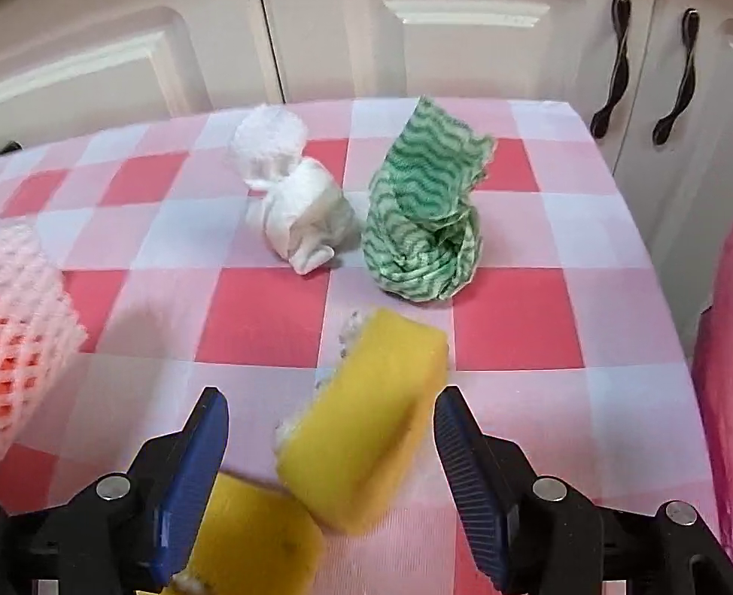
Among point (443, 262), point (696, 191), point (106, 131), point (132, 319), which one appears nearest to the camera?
point (443, 262)

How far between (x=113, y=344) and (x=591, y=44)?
0.370 m

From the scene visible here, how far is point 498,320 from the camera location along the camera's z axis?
0.198 meters

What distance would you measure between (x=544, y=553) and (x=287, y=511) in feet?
0.283

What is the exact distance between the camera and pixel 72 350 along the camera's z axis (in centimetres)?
14.4

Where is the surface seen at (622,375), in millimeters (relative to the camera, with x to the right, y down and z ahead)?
(111, 34, 176)

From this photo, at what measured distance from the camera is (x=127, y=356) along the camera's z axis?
0.199 metres

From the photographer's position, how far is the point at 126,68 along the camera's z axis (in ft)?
1.027

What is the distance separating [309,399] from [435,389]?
57 millimetres

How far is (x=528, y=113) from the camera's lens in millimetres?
299

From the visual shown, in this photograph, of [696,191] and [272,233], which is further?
[696,191]

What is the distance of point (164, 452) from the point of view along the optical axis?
0.087 metres

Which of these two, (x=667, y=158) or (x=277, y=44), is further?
(x=667, y=158)

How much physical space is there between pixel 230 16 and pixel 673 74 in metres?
0.350

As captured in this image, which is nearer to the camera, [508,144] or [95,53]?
[508,144]

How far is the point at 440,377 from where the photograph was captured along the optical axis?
0.149 meters

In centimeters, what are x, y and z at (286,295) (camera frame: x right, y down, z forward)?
(-3.7, -0.1, 21.4)

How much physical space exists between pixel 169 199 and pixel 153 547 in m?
0.245

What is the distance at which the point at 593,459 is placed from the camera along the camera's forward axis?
0.157 m

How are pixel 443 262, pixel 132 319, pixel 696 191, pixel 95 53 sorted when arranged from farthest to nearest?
1. pixel 696 191
2. pixel 95 53
3. pixel 132 319
4. pixel 443 262

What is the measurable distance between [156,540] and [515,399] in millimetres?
145

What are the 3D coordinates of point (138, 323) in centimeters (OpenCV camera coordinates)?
(-11.2, 1.4, 21.0)

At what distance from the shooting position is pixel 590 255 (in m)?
0.217
